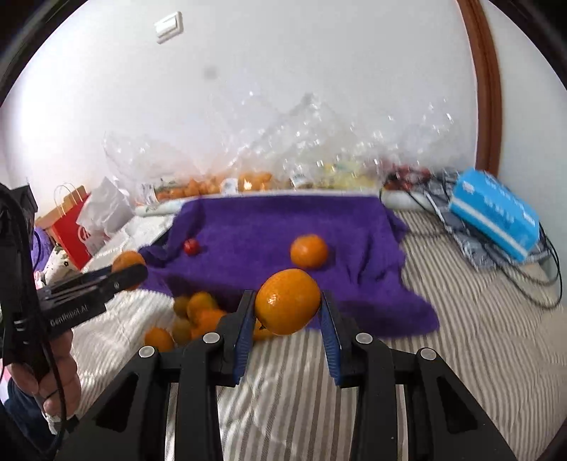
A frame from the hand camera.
If a tape measure were stretched from the smaller orange @ 158,338 to the large orange @ 288,300, which way would it unroll in the image, left or right? Return JSON.
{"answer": "right"}
If a cursor moved straight across the picture from left to right, would it pass the large orange @ 288,300 before the smaller orange @ 158,338? Return JSON.
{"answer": "no"}
Rebuilding this photo as paper cutout layers, should the smaller orange @ 158,338 be placed in front of the small red fruit @ 191,247? Return JSON.
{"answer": "yes"}
If two balls were rolled at equal speed straight from the camera, one to the smaller orange @ 158,338 and one to the large orange @ 288,300, which object would be hit first, the large orange @ 288,300 or the smaller orange @ 158,338? Return JSON.
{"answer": "the large orange"}
Is the small red fruit @ 191,247 farther from the left or right edge of the photo? Return JSON.
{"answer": "right"}
